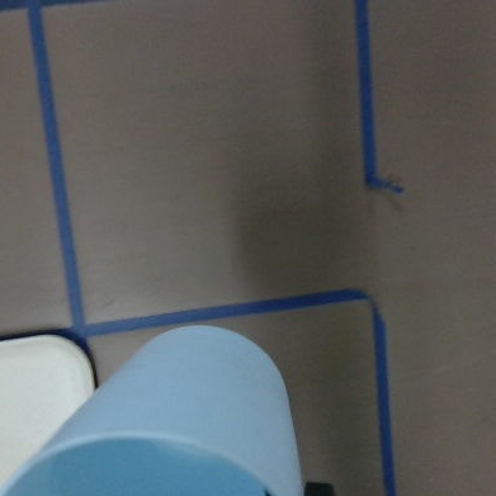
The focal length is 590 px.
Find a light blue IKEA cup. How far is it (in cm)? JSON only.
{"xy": [155, 476], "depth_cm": 20.1}
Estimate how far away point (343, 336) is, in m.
0.491
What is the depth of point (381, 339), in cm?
49.7
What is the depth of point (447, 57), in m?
0.483
